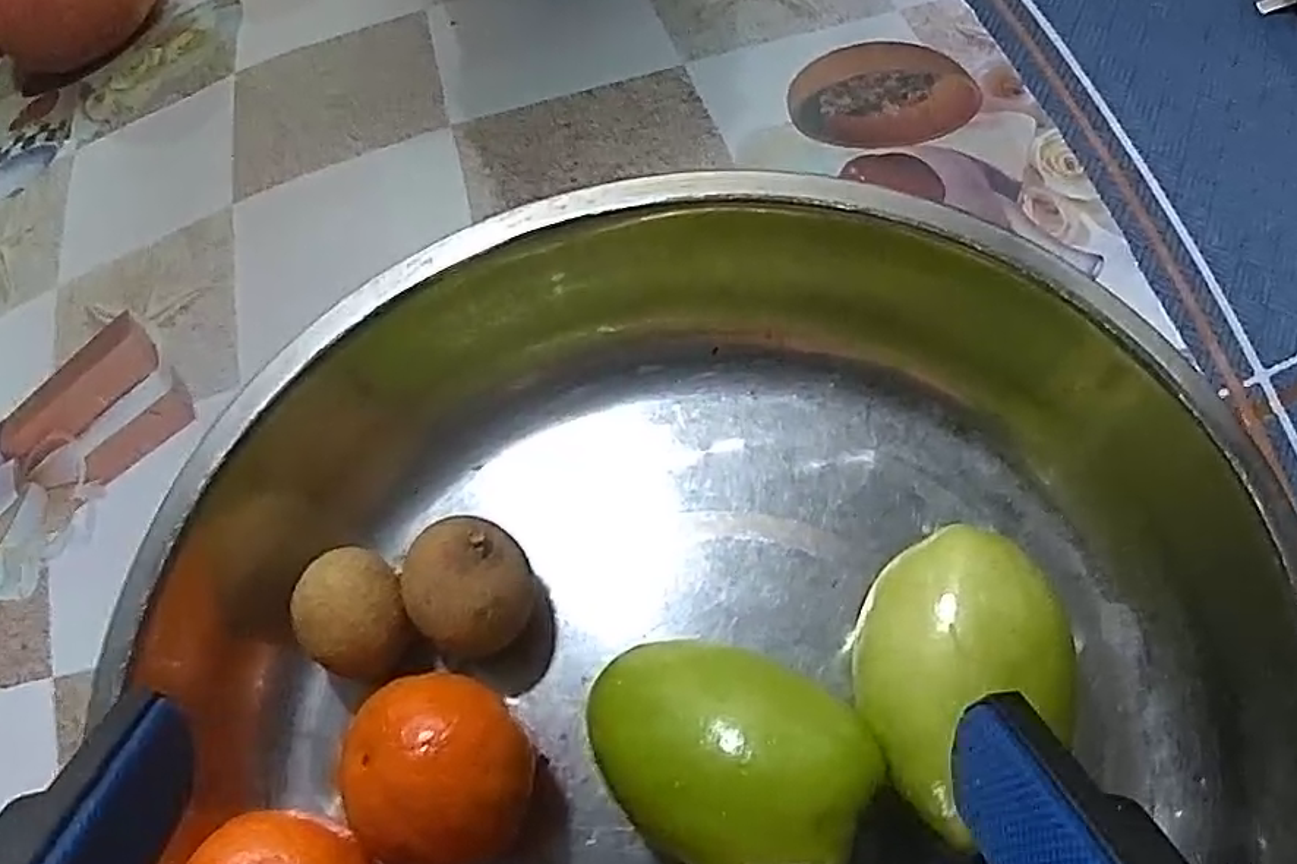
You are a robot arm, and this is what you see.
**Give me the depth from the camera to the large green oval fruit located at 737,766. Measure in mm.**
The large green oval fruit located at 737,766 sits about 125 mm away.

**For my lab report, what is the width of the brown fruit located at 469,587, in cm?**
I'd say 2.6 cm.

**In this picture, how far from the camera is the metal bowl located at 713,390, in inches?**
That's 7.4 in.

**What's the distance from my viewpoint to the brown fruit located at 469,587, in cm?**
Estimated at 16.1 cm.

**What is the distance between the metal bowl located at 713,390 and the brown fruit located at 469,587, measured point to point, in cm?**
I get 6.7 cm.

